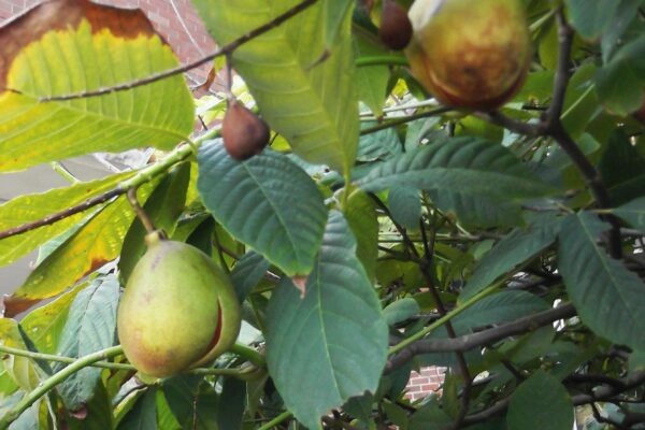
Could you estimate how far the thin brown branch seen at (482, 337) is from the camera in cm? Answer in JSON. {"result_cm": 57.3}
The spot at pixel (90, 300) or the brown seed pod seen at (243, 132): which one is nearer the camera? Answer in JSON. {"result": "brown seed pod seen at (243, 132)"}
Please report the distance between the lens and the yellow-green fruit with brown spots seen at (176, 310). (in cm) Answer in JSON. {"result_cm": 44.5}
Relative to the camera, is the leaf stem seen at (443, 319) nearer than the spot at pixel (610, 276)? Answer in JSON. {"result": false}
